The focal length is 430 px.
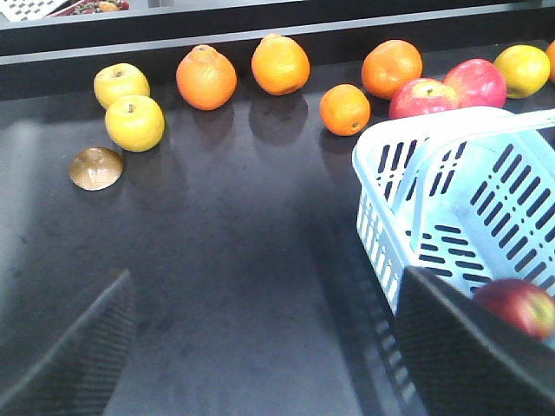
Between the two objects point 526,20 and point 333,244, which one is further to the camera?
point 526,20

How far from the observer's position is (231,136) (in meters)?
0.66

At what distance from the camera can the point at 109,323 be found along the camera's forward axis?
103 mm

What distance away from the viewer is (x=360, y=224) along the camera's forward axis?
0.52 metres

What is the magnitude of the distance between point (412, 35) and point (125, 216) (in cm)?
57.0

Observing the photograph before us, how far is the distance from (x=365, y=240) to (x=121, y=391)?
1.008ft

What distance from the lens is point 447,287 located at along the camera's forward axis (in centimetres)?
10.3

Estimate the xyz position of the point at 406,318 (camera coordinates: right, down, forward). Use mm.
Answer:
(36, 34, 113)

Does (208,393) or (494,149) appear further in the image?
(494,149)

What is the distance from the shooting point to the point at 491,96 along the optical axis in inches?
24.07

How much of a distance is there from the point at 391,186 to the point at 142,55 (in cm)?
44.4

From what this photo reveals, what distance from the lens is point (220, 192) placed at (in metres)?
0.59

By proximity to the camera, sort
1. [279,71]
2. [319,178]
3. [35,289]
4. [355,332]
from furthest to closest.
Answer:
1. [279,71]
2. [319,178]
3. [35,289]
4. [355,332]

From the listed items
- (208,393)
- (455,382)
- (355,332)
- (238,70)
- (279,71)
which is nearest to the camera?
(455,382)

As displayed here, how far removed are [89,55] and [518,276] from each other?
66.7 centimetres

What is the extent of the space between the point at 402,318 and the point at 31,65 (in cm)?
72.7

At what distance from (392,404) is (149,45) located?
1.984ft

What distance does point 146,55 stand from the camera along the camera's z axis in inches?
27.46

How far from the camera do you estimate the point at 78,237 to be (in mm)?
545

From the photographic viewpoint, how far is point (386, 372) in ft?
1.45

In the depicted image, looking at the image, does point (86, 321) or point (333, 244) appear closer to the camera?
point (86, 321)

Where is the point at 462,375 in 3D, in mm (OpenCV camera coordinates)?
(39, 37, 87)

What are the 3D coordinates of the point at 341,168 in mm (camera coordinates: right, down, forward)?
(107, -30, 619)
